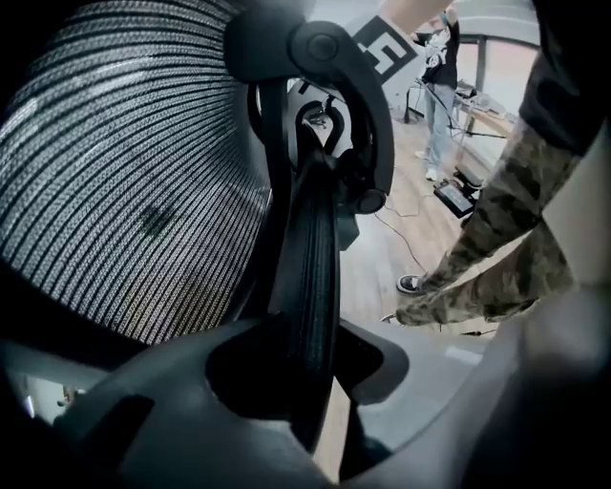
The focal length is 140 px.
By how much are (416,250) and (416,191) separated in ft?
2.039

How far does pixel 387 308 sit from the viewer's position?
76.2 cm

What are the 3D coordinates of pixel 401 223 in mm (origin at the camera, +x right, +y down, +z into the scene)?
(737, -153, 1000)

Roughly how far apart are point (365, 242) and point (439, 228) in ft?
2.066

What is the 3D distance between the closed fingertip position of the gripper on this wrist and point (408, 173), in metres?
1.703

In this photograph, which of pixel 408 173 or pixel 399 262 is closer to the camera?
pixel 399 262

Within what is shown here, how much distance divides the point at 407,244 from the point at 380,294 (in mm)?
421

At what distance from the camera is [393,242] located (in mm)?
948

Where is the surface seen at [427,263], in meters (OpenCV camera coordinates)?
(0.821, 0.140, 0.810)

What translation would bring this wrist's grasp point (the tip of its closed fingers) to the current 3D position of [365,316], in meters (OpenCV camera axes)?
(0.342, 0.391, 0.664)

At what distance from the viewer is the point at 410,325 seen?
2.031ft

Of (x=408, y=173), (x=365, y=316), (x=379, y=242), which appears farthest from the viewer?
(x=408, y=173)

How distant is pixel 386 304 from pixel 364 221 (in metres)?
0.633

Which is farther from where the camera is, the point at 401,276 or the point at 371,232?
the point at 371,232

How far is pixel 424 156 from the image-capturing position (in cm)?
124.0

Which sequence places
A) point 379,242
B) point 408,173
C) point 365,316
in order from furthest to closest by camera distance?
point 408,173 > point 379,242 > point 365,316

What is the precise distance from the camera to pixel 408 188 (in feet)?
3.720

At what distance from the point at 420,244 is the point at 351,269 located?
54.8cm

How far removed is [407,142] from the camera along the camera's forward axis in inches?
58.08

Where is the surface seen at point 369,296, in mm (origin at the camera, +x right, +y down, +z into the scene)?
(394, 336, 826)

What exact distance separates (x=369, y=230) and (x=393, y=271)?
35.1 centimetres

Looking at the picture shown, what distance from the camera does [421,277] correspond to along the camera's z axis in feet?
2.449

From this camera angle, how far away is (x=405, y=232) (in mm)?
956

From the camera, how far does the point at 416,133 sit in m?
1.566

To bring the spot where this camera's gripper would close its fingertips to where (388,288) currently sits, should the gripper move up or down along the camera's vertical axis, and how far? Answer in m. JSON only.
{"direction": "down", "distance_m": 0.238}
